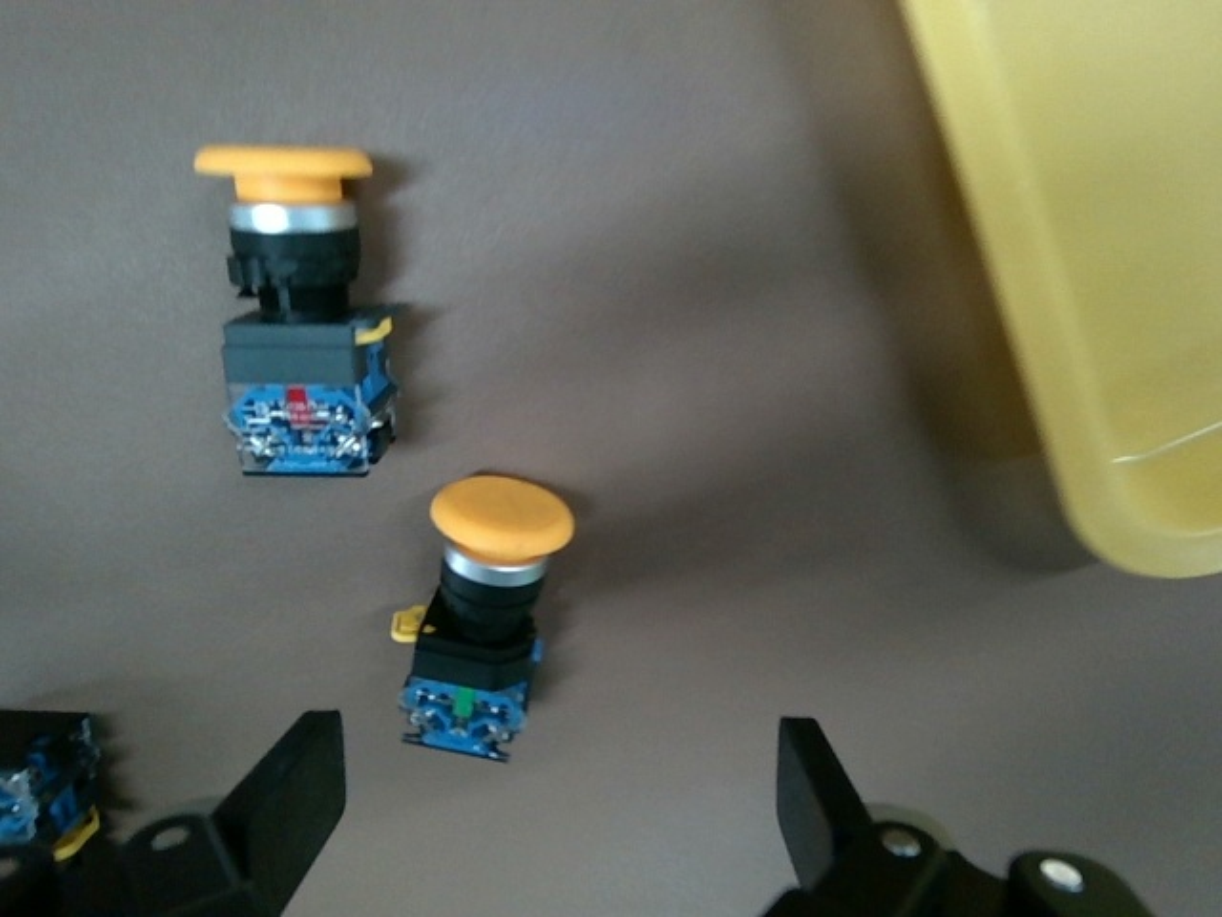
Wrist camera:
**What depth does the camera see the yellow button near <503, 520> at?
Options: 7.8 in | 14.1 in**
7.8 in

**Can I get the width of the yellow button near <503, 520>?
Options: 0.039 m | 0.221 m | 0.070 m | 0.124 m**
0.039 m

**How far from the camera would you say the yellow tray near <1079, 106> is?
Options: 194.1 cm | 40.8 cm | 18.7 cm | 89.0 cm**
18.7 cm

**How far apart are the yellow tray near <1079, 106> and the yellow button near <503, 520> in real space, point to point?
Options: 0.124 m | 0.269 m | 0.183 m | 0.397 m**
0.183 m

